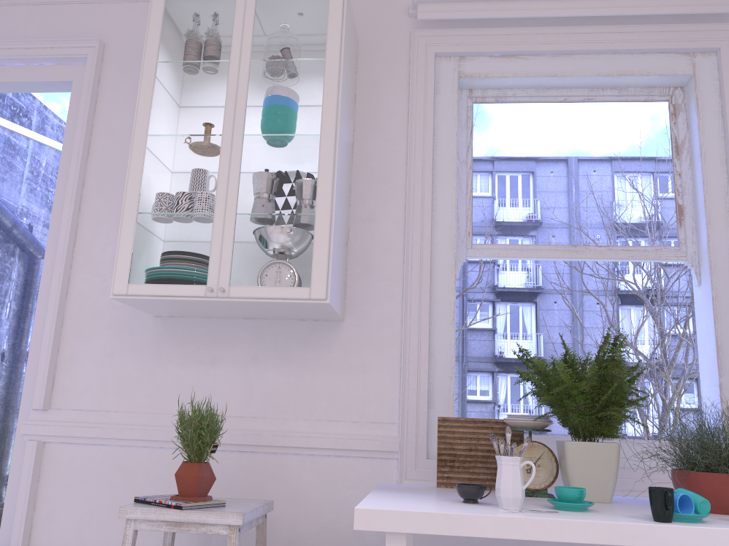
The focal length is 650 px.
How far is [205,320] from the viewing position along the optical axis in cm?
275

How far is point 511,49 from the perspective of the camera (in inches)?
114

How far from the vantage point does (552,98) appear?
9.77 ft

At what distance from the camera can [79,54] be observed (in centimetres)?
311

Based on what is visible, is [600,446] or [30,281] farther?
[30,281]

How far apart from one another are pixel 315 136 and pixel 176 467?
1432 millimetres

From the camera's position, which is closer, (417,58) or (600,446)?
(600,446)

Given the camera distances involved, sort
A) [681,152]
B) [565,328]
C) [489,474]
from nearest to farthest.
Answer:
1. [489,474]
2. [681,152]
3. [565,328]

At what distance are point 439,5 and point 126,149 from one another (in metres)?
1.56

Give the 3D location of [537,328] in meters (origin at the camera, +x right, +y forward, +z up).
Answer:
(1.58, 5.90, -0.51)

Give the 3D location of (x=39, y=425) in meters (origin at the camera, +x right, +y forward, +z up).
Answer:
(-1.35, 2.69, -0.63)

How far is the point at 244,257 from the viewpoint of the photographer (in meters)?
2.38

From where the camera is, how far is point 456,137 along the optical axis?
2869 millimetres

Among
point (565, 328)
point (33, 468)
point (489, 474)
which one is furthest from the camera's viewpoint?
point (565, 328)

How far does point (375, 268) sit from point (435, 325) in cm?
35

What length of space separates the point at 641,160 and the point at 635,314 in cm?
332

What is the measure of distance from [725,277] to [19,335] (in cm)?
361

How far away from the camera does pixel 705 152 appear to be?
2738 mm

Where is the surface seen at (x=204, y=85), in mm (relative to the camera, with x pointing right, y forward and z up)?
(-633, 2565, 740)

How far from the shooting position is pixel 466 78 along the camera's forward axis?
294 cm

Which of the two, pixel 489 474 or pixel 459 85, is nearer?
pixel 489 474

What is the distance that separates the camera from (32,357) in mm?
2840

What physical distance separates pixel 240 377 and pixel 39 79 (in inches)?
71.5
